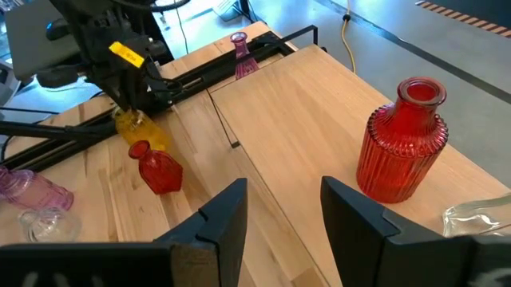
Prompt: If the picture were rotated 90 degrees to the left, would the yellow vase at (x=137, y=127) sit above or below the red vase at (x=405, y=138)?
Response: Below

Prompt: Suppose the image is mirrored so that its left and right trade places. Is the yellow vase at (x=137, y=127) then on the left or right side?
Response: Right

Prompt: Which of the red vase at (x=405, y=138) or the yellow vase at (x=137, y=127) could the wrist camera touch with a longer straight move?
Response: The yellow vase

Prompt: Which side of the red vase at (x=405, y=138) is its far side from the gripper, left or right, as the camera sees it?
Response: Right

